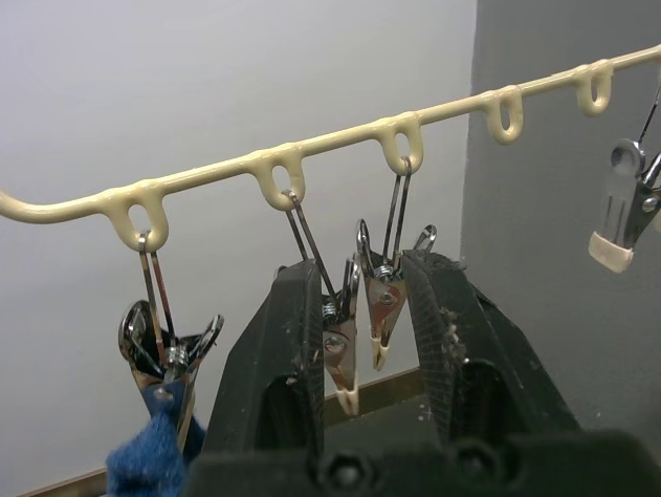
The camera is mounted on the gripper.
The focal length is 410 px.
Seen from the camera, the spot at x=332, y=466 lies at a depth of 5 cm.
Of the spot at x=620, y=61 and the spot at x=461, y=341, the camera is closer to the spot at x=461, y=341.
From the lens, the spot at x=623, y=189 is about 20 cm away.
The distance between the lens and the spot at x=49, y=219 is 11 cm.
The real-world distance between the spot at x=620, y=61 and the spot at x=623, y=189 is approximately 6 cm.
distance from the spot at x=466, y=289 to the spot at x=332, y=466 is roughly 4 cm
